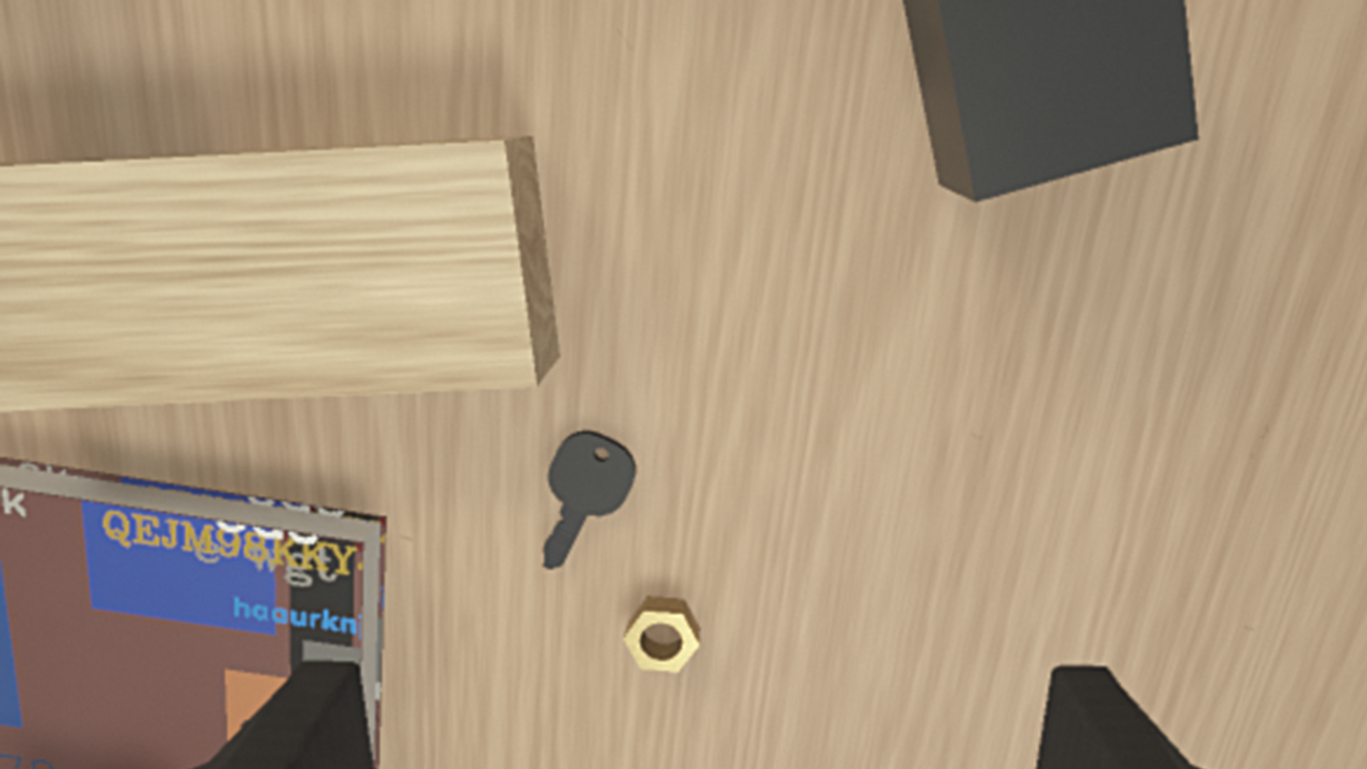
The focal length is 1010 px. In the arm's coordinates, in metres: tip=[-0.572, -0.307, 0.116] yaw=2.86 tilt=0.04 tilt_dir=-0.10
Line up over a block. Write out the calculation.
Block: pixel (273, 275)
Going straight down, the gripper lands at: (737, 369)
Gap right in the picture ≈ -0.107 m
Gap up in the picture ≈ 0.027 m
Picture right, in the arm's axes = (cos(yaw), sin(yaw)) = (cos(2.86), sin(2.86)) = (-0.961, 0.278)
Picture up, in the arm's axes = (-sin(yaw), cos(yaw)) = (-0.278, -0.961)
Move = gap right × picture right + gap up × picture up = -0.107 × (-0.961, 0.278) + 0.027 × (-0.278, -0.961) = (0.095, -0.056) m
Target = tip + move = (-0.572, -0.307) + (0.095, -0.056) = (-0.477, -0.363) m
Length of the move = √(0.095² + (-0.056)²) = 0.110 m
Lined up already (within 0.02 m)? 0.110 ≥ 0.02, so no
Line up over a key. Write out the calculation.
Key: pixel (585, 488)
Going straight down, the gripper lands at: (737, 369)
Gap right in the picture ≈ -0.042 m
Gap up in the picture ≈ -0.035 m
Picture right, in the arm's axes = (cos(yaw), sin(yaw)) = (cos(2.86), sin(2.86)) = (-0.961, 0.278)
Picture up, in the arm's axes = (-sin(yaw), cos(yaw)) = (-0.278, -0.961)
Move = gap right × picture right + gap up × picture up = -0.042 × (-0.961, 0.278) + (-0.035) × (-0.278, -0.961) = (0.050, 0.022) m
Target = tip + move = (-0.572, -0.307) + (0.050, 0.022) = (-0.522, -0.285) m
Length of the move = √(0.050² + 0.022²) = 0.055 m
Lined up already (within 0.02 m)? 0.055 ≥ 0.02, so no
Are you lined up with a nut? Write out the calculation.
Nut: pixel (657, 650)
Going straight down, the gripper lands at: (737, 369)
Gap right in the picture ≈ -0.022 m
Gap up in the picture ≈ -0.086 m
Picture right, in the arm's axes = (cos(yaw), sin(yaw)) = (cos(2.86), sin(2.86)) = (-0.961, 0.278)
Picture up, in the arm's axes = (-sin(yaw), cos(yaw)) = (-0.278, -0.961)
Move = gap right × picture right + gap up × picture up = -0.022 × (-0.961, 0.278) + (-0.086) × (-0.278, -0.961) = (0.045, 0.077) m
Target = tip + move = (-0.572, -0.307) + (0.045, 0.077) = (-0.527, -0.230) m
Length of the move = √(0.045² + 0.077²) = 0.089 m
Lined up (within 0.02 m)? 0.089 ≥ 0.02, so no
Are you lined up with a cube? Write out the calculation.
Cube: pixel (1049, 64)
Going straight down, the gripper lands at: (737, 369)
Gap right in the picture ≈ 0.063 m
Gap up in the picture ≈ 0.075 m
Picture right, in the arm's axes = (cos(yaw), sin(yaw)) = (cos(2.86), sin(2.86)) = (-0.961, 0.278)
Picture up, in the arm's axes = (-sin(yaw), cos(yaw)) = (-0.278, -0.961)
Move = gap right × picture right + gap up × picture up = 0.063 × (-0.961, 0.278) + 0.075 × (-0.278, -0.961) = (-0.081, -0.055) m
Target = tip + move = (-0.572, -0.307) + (-0.081, -0.055) = (-0.653, -0.362) m
Length of the move = √((-0.081)² + (-0.055)²) = 0.098 m
Lined up (within 0.02 m)? 0.098 ≥ 0.02, so no
